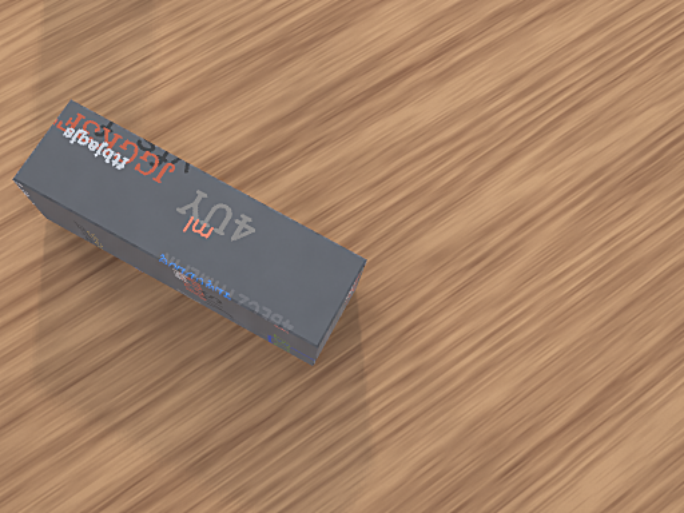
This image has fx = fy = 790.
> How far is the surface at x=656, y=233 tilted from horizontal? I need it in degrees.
0
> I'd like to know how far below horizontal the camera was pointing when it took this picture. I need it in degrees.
73
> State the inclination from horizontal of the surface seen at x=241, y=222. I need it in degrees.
0
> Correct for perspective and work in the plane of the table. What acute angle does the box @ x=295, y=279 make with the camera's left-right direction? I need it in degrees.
28
